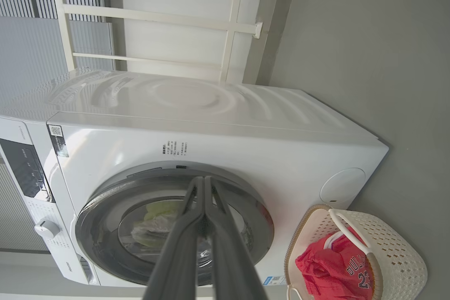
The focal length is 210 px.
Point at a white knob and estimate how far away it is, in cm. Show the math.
Position in the image: (46, 229)
Edge pixels: (39, 221), (54, 236)
Size in pixels = sqrt((54 - 39)^2 + (236 - 221)^2) = 21 px
True size: about 5.0 cm
Depth = focal length * true size / size in pixels = 210 * 5.0 / 21 = 50.0 cm
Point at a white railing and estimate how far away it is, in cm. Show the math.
Position in the image: (230, 26)
Edge pixels: (62, 40), (233, 40)
Size in pixels = 233 - 62 = 171 px
True size: about 72.3 cm
Depth = focal length * true size / size in pixels = 210 * 72.3 / 171 = 88.8 cm
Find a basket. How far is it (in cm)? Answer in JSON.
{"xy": [396, 263], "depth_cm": 30.8}
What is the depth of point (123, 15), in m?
0.830
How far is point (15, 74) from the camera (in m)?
0.938
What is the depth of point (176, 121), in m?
0.392
